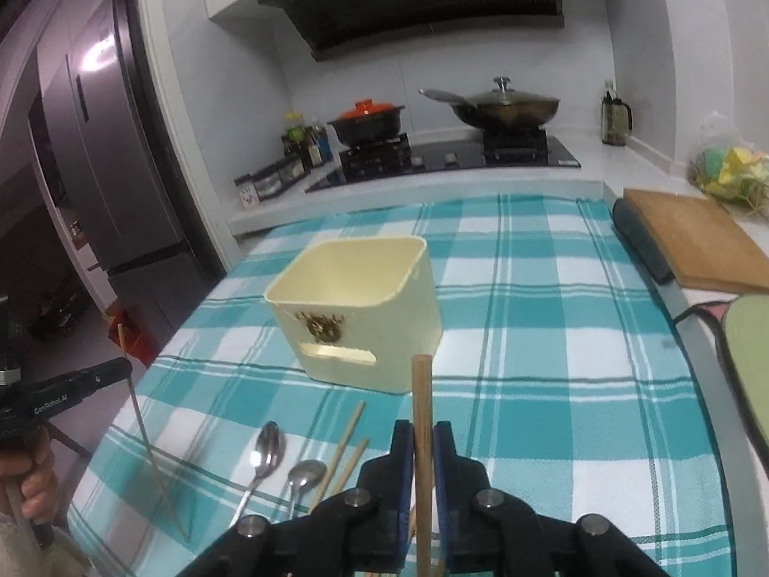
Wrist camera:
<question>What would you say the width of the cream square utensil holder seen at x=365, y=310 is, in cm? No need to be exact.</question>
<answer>18 centimetres.</answer>
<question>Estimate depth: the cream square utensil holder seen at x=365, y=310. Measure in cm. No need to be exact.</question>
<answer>29 centimetres.</answer>
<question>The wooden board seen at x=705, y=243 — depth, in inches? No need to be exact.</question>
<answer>14 inches.</answer>
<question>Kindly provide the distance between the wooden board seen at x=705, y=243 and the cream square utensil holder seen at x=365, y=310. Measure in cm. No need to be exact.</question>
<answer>47 centimetres.</answer>
